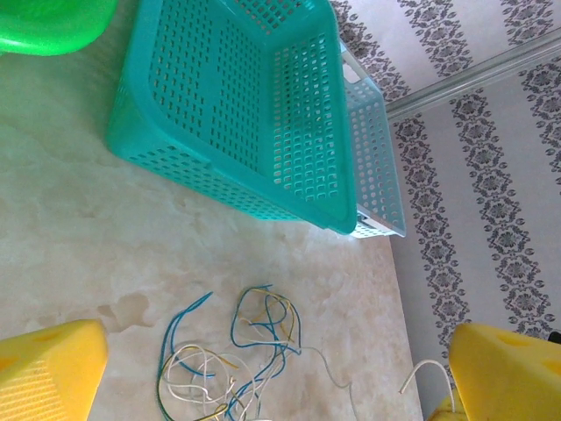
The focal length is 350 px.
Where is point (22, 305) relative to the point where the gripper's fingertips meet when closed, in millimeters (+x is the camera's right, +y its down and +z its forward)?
(-153, 21, 112)

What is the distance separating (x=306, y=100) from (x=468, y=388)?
403 mm

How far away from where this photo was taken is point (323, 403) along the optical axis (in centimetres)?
41.4

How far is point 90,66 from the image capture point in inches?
11.10

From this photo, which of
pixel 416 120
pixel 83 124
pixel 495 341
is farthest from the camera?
pixel 416 120

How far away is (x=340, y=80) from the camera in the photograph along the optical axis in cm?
43.1

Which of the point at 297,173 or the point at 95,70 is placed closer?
the point at 95,70

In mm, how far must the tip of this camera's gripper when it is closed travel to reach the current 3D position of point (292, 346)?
324

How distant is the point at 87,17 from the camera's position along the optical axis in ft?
0.585

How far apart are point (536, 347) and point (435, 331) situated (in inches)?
29.03

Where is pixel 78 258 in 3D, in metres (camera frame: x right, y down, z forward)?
(-0.136, 0.031, 0.238)

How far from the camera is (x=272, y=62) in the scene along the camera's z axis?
1.626 ft

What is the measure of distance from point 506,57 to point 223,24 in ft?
1.993

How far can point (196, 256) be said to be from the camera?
32.0 centimetres

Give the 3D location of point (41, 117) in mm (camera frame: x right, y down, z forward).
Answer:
(-165, -68, 242)

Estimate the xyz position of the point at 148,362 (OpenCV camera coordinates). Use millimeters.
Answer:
(-95, 113, 259)

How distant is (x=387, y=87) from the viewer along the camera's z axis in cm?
78.5

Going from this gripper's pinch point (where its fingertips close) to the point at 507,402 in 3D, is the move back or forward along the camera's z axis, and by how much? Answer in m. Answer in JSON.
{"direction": "back", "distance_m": 0.021}

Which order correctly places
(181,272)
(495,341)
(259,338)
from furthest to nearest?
(259,338), (181,272), (495,341)

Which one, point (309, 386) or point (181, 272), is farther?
point (309, 386)

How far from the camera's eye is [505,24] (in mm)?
634

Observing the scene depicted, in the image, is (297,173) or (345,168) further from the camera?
(297,173)

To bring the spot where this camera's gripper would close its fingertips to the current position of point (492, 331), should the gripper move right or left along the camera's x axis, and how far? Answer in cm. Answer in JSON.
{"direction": "right", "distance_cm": 5.3}

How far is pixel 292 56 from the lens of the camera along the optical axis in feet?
1.576

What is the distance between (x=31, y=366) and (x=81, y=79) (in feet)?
0.881

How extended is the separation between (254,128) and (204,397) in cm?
30.3

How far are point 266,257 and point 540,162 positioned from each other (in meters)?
0.603
